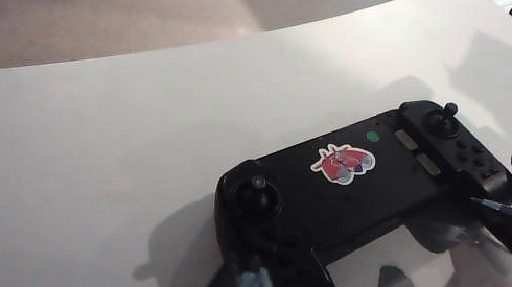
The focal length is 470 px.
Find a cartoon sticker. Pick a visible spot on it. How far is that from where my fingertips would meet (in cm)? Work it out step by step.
Where the fingertips would meet: pixel (240, 274), depth ≈ 9.5 cm
Cartoon sticker: pixel (342, 162), depth ≈ 35.3 cm
Forward = object depth - fingertip depth = 35.3 - 9.5 = 25.8 cm
Right of the fingertips ≈ 5.0 cm
Down from the fingertips ≈ 2.0 cm
Straight-line distance = √(forward² + right² + down²) = √(25.8² + 5.0² + 2.0²) = 26.4 cm
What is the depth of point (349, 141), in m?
0.369
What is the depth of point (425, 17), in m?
0.569
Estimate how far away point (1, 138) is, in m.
0.337
